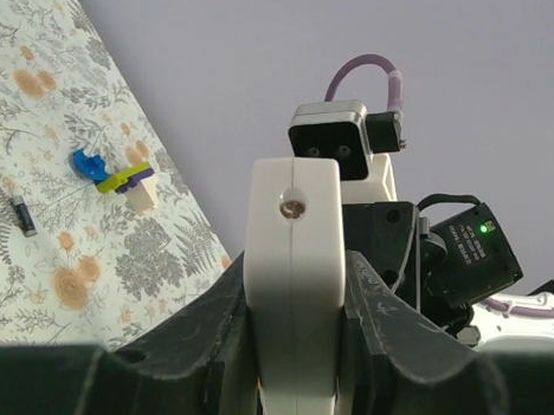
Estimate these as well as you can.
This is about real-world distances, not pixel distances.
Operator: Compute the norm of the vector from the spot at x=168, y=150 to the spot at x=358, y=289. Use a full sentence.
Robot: A straight line from the spot at x=168, y=150 to the spot at x=358, y=289 would be 824 mm long.
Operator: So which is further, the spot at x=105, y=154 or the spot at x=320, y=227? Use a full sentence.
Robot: Of the spot at x=105, y=154 and the spot at x=320, y=227, the one sitting further away is the spot at x=105, y=154.
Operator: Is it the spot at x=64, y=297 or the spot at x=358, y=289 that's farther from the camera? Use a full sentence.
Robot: Seen from the camera, of the spot at x=64, y=297 and the spot at x=358, y=289 the further one is the spot at x=64, y=297.
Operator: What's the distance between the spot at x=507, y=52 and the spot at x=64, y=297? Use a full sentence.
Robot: Measured point to point, the spot at x=507, y=52 and the spot at x=64, y=297 are 686 mm apart.
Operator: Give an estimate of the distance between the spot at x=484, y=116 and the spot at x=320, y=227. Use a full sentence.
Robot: The distance from the spot at x=484, y=116 to the spot at x=320, y=227 is 752 mm.
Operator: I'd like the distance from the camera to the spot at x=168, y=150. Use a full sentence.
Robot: Along the camera's viewing axis, the spot at x=168, y=150 is 899 mm out.
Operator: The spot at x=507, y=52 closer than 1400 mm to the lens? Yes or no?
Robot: yes
